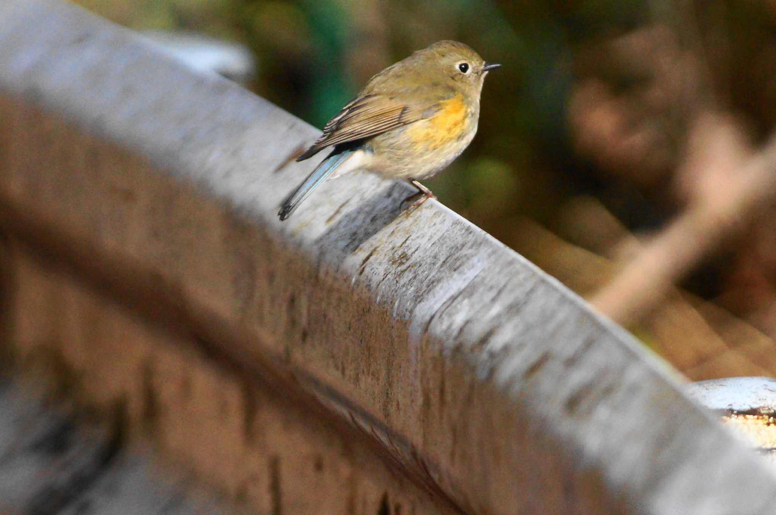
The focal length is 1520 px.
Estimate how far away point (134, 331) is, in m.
0.58
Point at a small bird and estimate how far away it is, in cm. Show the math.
Position in the image: (403, 121)
Endpoints: (278, 213), (496, 63)
Apparent span = √((496 − 278)² + (213 − 63)²) = 265 px
Actual span ≈ 12.7 cm
Depth = focal length × actual span / apparent span = 1520 × 12.7 / 265 = 72.8 cm
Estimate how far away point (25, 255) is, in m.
0.62
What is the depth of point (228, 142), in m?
0.57
